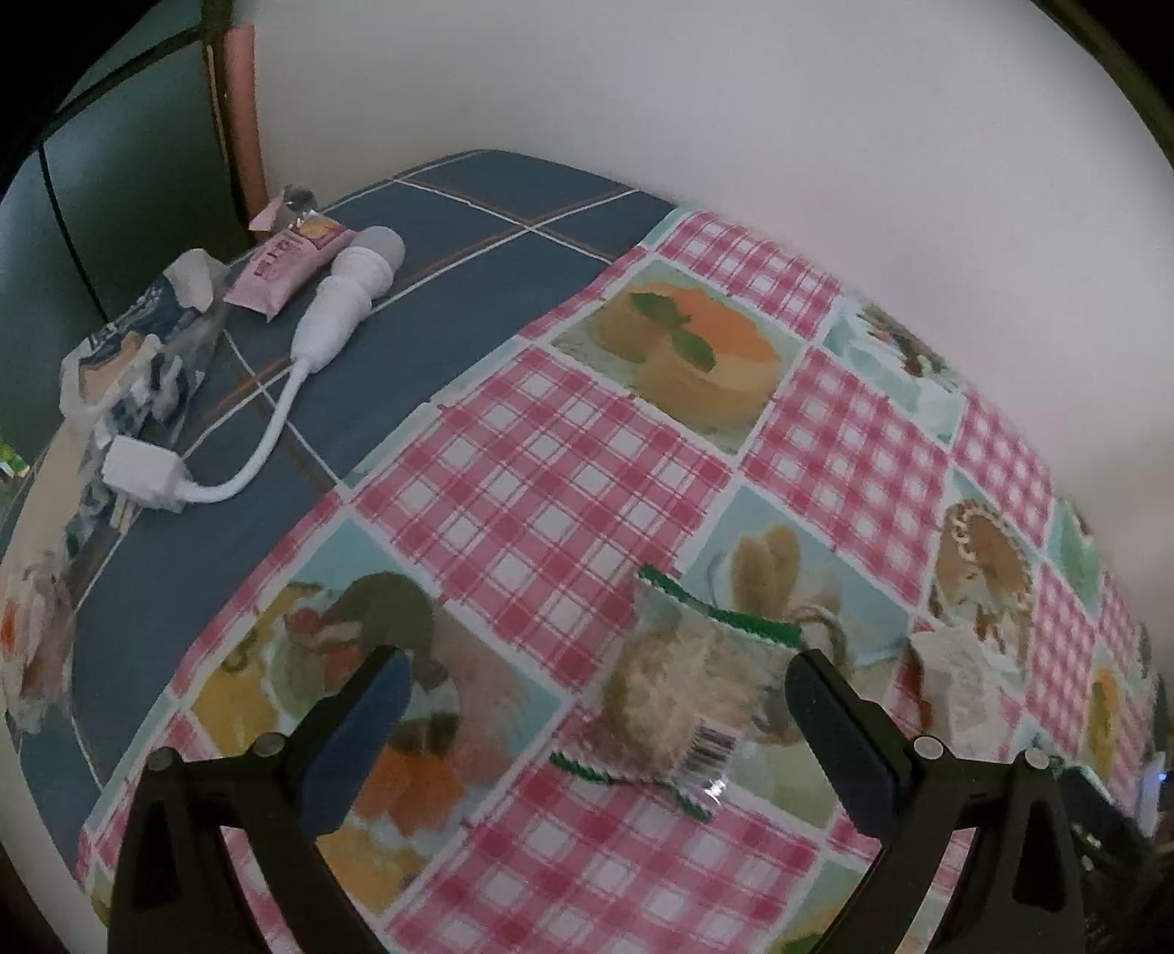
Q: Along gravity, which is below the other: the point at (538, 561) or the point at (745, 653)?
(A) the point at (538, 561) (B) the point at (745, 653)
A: (A)
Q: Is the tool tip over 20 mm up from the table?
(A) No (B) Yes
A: (B)
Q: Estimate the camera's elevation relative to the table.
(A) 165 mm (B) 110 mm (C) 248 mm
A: (A)
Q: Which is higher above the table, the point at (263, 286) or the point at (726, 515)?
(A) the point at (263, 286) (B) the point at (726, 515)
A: (A)
